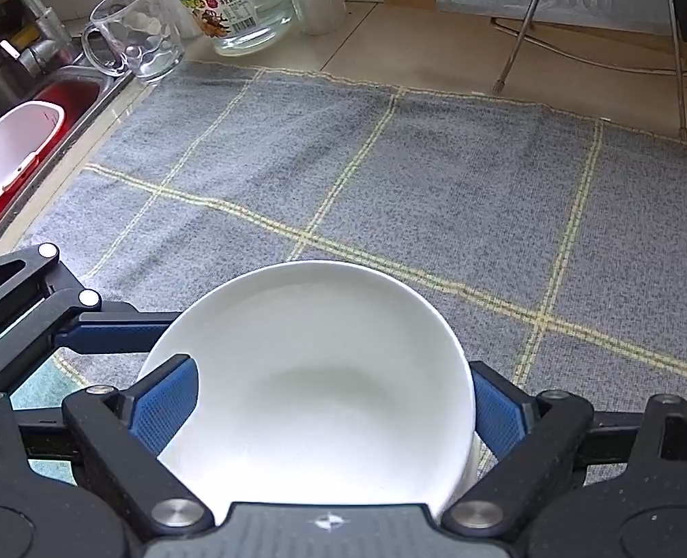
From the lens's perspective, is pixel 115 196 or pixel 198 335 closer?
pixel 198 335

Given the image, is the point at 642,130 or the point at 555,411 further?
the point at 642,130

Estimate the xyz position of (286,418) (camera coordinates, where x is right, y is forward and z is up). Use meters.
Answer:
(-0.017, 0.153, -0.043)

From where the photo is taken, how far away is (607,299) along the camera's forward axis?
249 mm

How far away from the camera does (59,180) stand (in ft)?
1.47

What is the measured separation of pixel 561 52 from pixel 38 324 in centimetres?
39.8

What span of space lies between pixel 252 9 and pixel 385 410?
422mm

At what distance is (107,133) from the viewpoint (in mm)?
469

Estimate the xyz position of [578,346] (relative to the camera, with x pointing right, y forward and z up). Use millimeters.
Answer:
(121, 241, -36)

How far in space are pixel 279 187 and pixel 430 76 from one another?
15.4 centimetres

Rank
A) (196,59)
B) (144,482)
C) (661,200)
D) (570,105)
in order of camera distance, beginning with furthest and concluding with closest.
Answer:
(196,59), (570,105), (661,200), (144,482)

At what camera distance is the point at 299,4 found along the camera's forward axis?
437 millimetres

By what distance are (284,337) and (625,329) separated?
0.18 metres

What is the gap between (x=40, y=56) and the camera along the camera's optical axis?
0.57 m

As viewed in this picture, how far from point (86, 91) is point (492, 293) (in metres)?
0.56

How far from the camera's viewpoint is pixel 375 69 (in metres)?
0.40

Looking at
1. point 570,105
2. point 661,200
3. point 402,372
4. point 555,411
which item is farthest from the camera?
point 570,105

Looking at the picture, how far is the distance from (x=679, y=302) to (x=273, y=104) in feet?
1.11

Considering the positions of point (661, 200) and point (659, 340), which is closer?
point (659, 340)

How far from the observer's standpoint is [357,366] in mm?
153

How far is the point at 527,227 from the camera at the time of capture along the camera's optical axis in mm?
286

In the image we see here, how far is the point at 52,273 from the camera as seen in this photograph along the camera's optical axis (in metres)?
0.17

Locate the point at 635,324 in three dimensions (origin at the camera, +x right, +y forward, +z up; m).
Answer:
(0.155, 0.238, -0.026)
